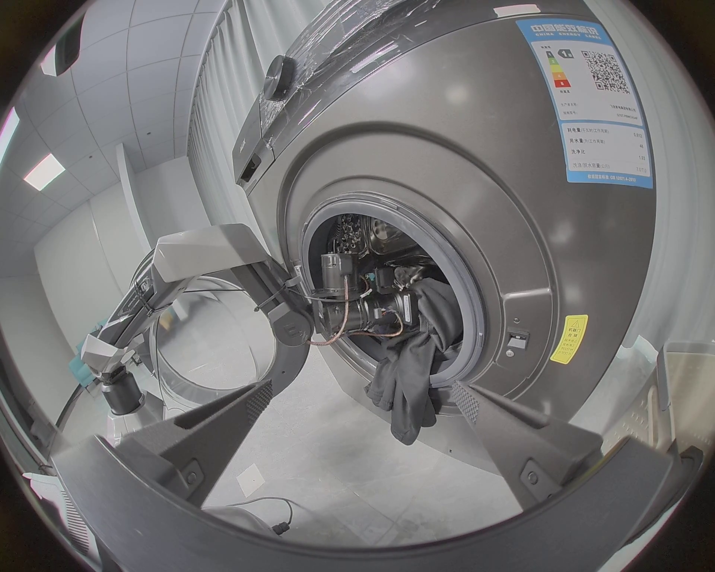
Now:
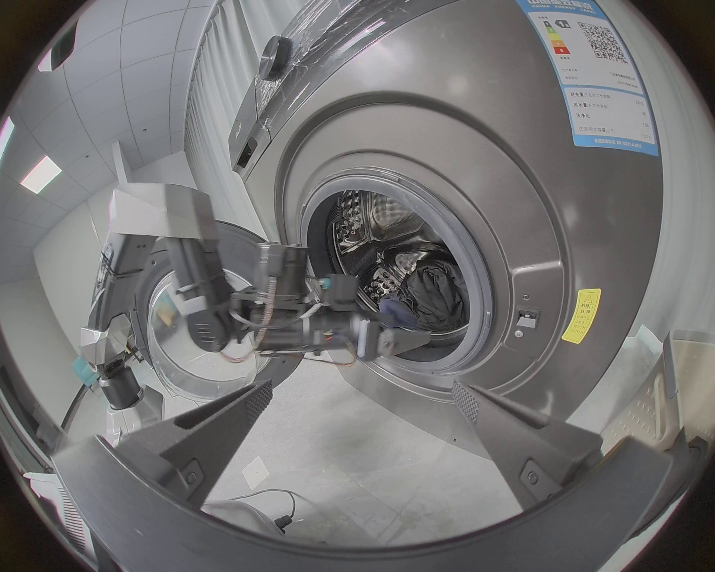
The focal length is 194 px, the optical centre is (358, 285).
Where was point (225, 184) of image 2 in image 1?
[228, 193]
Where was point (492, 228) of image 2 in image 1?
[484, 256]
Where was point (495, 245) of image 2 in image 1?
[487, 272]
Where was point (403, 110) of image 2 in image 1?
[402, 140]
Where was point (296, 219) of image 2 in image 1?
[298, 236]
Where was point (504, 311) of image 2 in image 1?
[496, 332]
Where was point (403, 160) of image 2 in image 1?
[402, 188]
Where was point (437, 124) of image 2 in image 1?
[434, 155]
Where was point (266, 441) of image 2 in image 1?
[263, 449]
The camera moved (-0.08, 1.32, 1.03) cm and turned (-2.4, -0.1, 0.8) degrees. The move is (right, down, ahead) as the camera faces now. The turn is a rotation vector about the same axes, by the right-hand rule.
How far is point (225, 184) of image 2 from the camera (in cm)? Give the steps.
Match in image 1: (228, 193)
Lens distortion: too large to triangulate
Depth by eye: about 174.6 cm
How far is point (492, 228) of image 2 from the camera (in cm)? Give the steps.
Match in image 1: (484, 256)
Lens distortion: too large to triangulate
Depth by eye: about 13.0 cm
